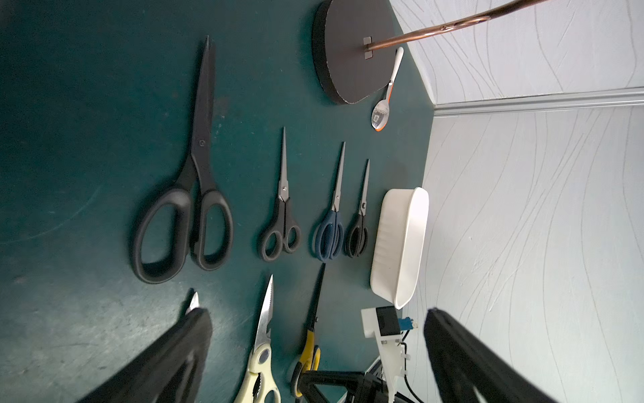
How would the fingertips need to move, in metres along the camera axes x right, y forward, z up, to reach the blue-handled scissors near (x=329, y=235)? Give x, y, z.
(0.016, 0.236, -0.006)
Report x, y, z in metres for the white cam mount, relative to the camera, with axes x right, y forward, z up.
(0.082, 0.295, -0.161)
